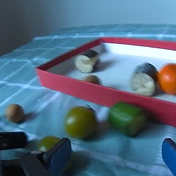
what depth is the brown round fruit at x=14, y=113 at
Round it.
24 centimeters
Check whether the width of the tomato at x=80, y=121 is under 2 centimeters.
no
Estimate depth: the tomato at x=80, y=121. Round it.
20 centimeters
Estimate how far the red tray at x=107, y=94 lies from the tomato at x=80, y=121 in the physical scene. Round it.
5 centimeters
